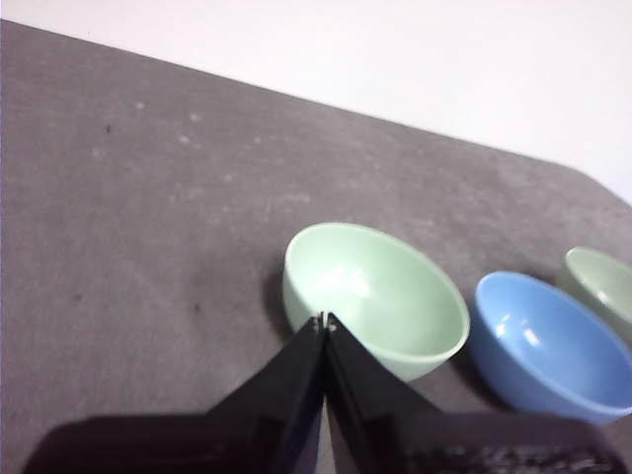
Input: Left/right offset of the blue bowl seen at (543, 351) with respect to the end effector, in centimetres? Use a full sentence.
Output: Lining my fingers up with the blue bowl seen at (543, 351) takes a sideways move of 19.5 centimetres to the right.
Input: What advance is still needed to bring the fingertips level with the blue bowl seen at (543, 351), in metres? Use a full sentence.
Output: Measured along the approach axis, the fingertips are short of the blue bowl seen at (543, 351) by 0.236 metres.
